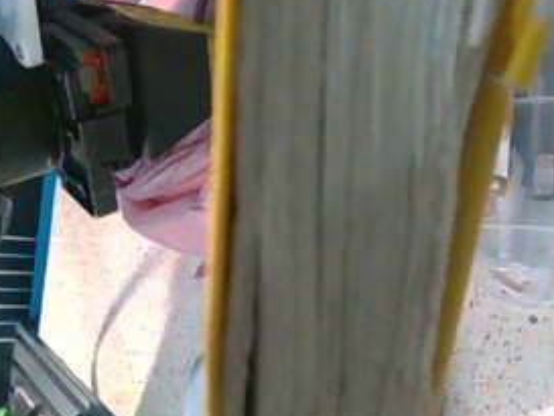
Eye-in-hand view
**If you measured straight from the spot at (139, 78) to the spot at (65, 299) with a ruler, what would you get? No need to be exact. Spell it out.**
forty-six centimetres

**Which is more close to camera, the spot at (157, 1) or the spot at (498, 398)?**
the spot at (498, 398)

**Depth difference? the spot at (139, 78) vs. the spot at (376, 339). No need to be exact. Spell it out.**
twenty-six centimetres

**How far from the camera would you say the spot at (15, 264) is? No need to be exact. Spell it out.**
eighty-three centimetres

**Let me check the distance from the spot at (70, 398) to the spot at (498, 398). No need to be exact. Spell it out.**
forty-seven centimetres

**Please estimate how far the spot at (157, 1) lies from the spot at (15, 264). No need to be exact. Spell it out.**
forty-six centimetres

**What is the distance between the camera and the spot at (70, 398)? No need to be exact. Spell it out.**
sixty-nine centimetres

